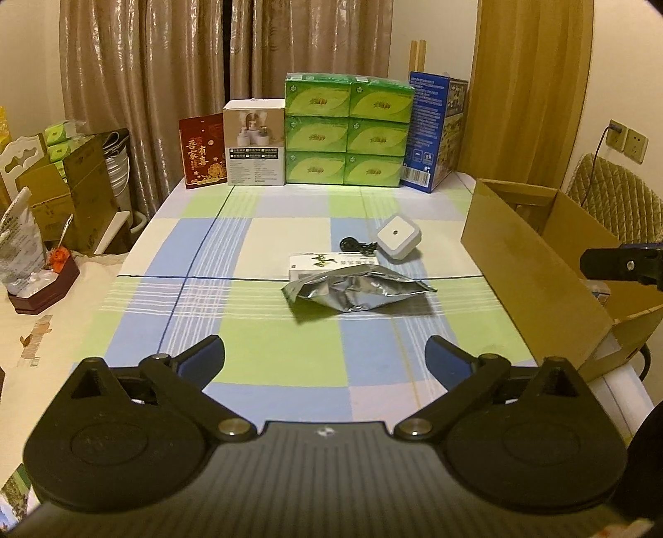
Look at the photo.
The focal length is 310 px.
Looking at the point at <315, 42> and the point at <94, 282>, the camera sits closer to the point at <94, 282>.
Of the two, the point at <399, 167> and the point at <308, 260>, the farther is the point at <399, 167>.
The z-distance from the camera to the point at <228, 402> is 28 cm.
